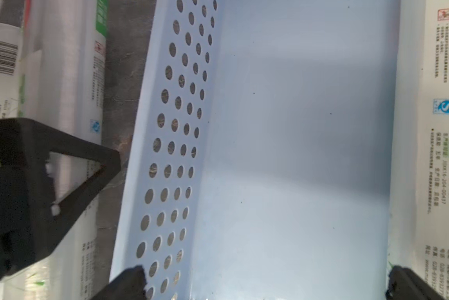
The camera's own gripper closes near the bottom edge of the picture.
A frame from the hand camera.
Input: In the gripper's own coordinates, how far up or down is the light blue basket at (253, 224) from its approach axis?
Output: down 0.065 m
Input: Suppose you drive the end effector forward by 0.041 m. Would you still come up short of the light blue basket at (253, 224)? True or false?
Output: true
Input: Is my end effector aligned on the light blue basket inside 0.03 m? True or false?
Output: false
